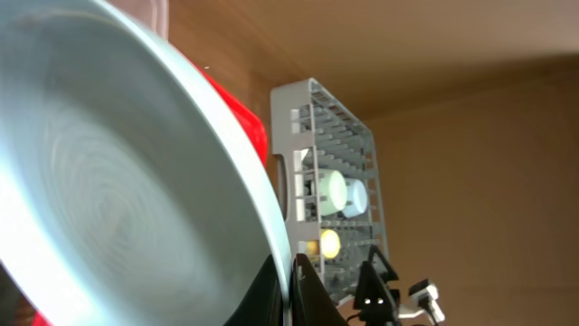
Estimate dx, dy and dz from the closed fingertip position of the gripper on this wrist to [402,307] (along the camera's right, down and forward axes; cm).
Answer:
(18.7, 20.6, 39.1)

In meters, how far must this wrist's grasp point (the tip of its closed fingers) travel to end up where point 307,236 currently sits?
0.49

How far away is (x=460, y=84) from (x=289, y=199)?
0.79 m

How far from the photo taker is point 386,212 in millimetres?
1117

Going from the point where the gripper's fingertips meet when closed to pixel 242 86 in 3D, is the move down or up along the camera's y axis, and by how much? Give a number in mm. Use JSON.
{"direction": "up", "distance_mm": 191}

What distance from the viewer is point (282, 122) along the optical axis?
0.65 meters

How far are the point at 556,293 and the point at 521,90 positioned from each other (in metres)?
0.63

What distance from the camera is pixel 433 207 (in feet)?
3.40

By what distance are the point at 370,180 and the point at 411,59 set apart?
1.311 ft

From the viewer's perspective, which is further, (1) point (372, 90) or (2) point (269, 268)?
(1) point (372, 90)

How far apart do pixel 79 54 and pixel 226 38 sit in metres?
0.52

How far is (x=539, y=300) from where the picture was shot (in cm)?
85.4

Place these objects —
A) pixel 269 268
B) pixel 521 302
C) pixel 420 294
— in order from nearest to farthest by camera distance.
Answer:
pixel 269 268 < pixel 420 294 < pixel 521 302

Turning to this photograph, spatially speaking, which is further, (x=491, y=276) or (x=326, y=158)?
(x=491, y=276)

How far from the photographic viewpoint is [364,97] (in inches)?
40.95

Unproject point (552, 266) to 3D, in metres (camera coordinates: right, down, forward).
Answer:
(0.769, 0.302, 0.854)

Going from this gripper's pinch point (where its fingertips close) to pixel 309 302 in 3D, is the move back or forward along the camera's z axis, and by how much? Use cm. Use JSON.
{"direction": "back", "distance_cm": 3.3}

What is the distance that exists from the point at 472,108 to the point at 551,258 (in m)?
0.52

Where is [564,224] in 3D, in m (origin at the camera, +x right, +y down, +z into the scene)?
(0.807, 0.178, 0.857)

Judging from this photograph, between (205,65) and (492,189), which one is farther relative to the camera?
(492,189)

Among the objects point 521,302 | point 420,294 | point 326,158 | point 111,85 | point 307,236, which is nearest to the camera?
point 111,85

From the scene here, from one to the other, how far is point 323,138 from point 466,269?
26.20 inches

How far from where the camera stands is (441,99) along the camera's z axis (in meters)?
1.07

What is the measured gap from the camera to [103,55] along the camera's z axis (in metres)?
0.11

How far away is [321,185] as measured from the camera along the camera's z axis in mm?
669

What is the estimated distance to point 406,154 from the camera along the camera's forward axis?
1114mm

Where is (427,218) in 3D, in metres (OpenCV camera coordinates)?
(0.488, 0.195, 1.041)
